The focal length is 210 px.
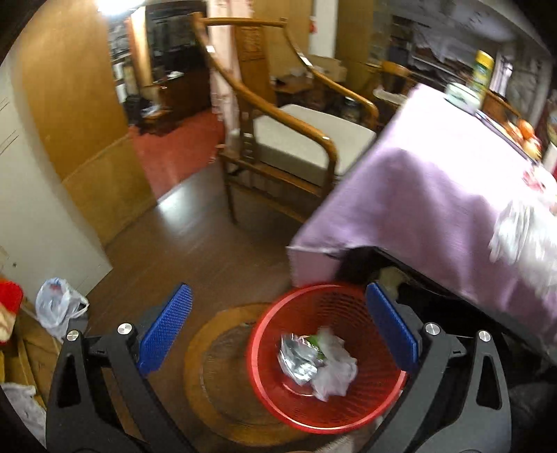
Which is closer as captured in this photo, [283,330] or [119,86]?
[283,330]

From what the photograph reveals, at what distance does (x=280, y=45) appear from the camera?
61.49 inches

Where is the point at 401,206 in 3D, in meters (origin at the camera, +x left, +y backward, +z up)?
(-0.105, -0.162, 0.014)

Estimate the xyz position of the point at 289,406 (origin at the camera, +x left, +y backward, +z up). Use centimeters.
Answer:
(-1.4, -21.3, -24.9)

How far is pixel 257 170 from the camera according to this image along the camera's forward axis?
724mm

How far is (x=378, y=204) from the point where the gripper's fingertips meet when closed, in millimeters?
113

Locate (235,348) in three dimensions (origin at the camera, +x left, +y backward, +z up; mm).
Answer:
(86, -368, -248)

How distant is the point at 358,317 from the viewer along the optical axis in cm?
29.8

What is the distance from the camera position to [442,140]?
0.181 m

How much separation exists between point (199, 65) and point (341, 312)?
384.1 centimetres

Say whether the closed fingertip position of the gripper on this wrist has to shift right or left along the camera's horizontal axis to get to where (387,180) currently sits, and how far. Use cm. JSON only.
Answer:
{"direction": "right", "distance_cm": 9.3}

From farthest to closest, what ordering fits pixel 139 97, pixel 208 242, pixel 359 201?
pixel 139 97 → pixel 208 242 → pixel 359 201

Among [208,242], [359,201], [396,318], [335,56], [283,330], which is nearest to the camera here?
[396,318]

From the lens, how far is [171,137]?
2229 millimetres

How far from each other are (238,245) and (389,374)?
0.886 metres

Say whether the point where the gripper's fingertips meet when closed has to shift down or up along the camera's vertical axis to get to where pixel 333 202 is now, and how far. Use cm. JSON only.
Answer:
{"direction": "up", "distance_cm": 5.3}

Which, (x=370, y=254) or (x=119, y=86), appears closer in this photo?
(x=370, y=254)

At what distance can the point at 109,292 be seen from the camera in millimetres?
775

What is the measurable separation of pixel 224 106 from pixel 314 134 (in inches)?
50.23

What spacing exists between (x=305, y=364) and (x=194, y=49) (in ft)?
13.666

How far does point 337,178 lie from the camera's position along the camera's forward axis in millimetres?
595

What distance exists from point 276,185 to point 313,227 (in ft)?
1.956

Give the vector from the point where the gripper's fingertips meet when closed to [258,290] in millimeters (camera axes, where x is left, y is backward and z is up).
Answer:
(84, -730, -244)

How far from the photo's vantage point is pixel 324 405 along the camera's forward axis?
23.6 centimetres

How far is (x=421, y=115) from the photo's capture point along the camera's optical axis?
0.244 m

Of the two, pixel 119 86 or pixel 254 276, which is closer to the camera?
pixel 254 276

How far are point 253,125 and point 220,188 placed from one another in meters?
0.780
